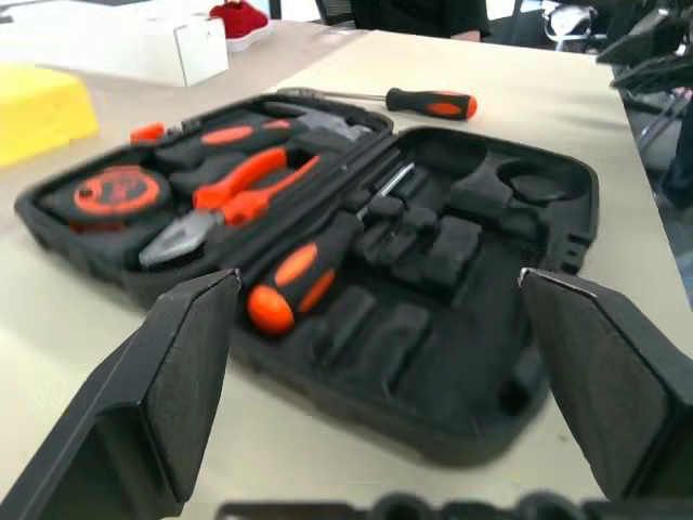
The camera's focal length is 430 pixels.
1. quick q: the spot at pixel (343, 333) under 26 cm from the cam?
yep
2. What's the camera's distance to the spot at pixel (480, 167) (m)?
roughly 0.294 m
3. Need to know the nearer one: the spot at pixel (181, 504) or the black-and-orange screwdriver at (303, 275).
the spot at pixel (181, 504)
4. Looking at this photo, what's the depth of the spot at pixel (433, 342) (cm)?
roughly 18.5 cm
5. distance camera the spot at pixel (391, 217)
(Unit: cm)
roughly 24.3 cm
